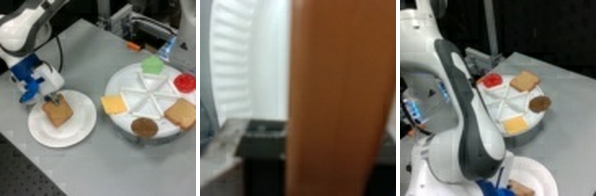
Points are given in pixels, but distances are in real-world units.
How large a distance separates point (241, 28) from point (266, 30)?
0.056 feet

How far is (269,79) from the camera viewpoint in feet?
0.52

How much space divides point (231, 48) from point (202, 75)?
7.7cm

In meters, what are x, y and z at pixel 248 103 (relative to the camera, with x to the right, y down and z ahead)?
(-0.039, -0.001, 0.169)

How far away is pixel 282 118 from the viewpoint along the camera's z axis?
6.19 inches

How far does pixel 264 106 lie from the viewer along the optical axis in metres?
0.17

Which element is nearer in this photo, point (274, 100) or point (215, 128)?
point (274, 100)

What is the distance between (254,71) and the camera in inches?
6.43

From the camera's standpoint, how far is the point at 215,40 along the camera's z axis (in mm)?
167

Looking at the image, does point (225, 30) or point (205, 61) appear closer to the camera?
point (225, 30)

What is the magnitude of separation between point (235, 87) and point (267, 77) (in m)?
0.03

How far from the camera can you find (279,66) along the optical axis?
0.506ft

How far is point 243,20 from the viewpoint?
0.16 metres

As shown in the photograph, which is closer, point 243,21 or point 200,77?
point 243,21

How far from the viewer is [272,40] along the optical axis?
15.3 centimetres

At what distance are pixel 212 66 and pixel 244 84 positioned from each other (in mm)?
28

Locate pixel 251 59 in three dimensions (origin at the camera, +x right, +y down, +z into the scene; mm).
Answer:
(-36, -30, 162)

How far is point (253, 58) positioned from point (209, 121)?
0.09 m

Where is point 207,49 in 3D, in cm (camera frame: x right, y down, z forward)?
(-8.4, -4.8, 21.5)

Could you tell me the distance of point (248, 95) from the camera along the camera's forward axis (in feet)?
0.55
